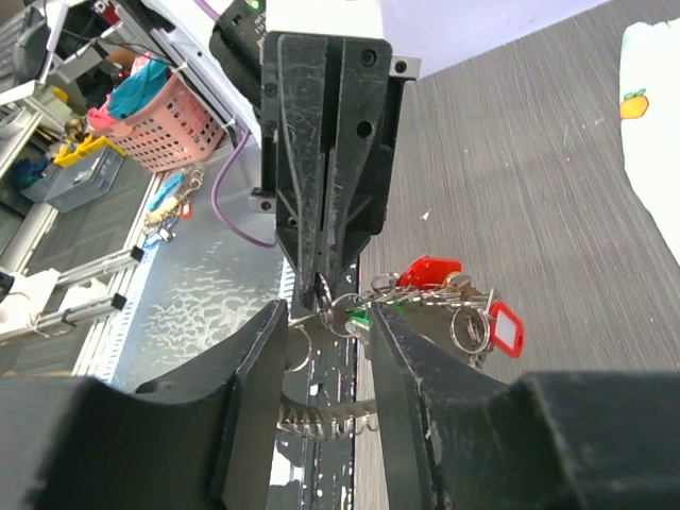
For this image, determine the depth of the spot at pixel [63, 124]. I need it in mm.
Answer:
3910 mm
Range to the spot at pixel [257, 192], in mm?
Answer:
239 mm
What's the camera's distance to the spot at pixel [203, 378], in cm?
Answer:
8 cm
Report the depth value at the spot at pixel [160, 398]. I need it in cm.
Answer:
4 cm
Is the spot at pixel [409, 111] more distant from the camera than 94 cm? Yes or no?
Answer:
no
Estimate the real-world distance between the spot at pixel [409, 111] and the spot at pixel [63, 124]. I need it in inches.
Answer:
169 in
